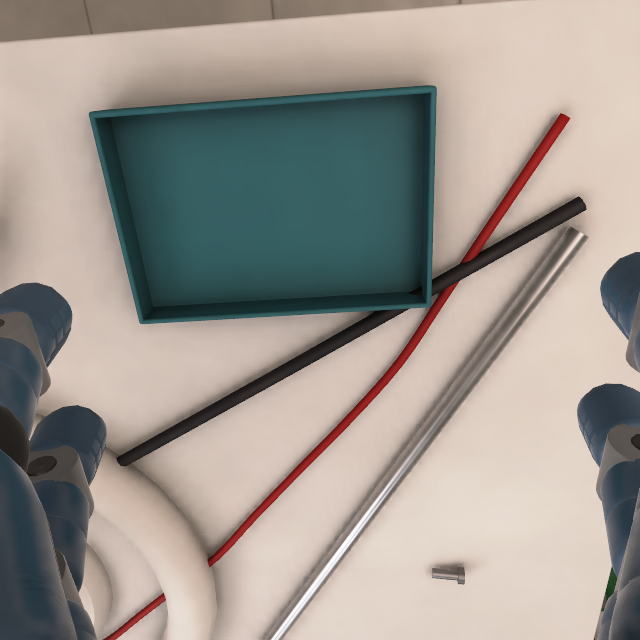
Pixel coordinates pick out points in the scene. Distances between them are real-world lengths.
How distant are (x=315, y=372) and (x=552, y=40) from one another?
0.292 meters

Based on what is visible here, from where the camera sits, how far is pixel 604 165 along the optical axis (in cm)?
36.0

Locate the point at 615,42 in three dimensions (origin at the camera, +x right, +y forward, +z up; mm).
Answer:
(190, 327, 178)

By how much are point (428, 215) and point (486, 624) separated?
0.483 metres

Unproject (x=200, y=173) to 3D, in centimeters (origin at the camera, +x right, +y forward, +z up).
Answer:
(-8.5, 36.2, 10.4)

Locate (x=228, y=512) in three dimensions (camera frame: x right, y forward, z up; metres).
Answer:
(-0.090, 0.504, -0.190)

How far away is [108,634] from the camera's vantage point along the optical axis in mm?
586

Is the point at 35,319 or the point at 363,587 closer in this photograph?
the point at 35,319

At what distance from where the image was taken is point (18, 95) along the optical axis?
1.129ft

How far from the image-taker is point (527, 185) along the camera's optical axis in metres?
0.366

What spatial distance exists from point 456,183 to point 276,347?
190 millimetres

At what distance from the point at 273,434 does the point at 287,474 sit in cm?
4.8

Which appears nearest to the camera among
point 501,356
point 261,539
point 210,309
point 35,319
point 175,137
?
point 35,319

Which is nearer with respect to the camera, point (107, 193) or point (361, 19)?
point (361, 19)

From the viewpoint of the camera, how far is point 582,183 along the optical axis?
365mm

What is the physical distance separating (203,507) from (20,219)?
0.306m

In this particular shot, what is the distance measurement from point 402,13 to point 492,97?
0.080 metres

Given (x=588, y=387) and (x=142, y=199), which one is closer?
(x=142, y=199)

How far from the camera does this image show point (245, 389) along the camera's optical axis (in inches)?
16.85

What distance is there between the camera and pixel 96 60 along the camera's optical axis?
335 millimetres

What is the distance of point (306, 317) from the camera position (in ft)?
1.352

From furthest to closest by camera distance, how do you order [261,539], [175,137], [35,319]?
[261,539]
[175,137]
[35,319]

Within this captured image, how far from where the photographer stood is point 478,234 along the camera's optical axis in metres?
0.382
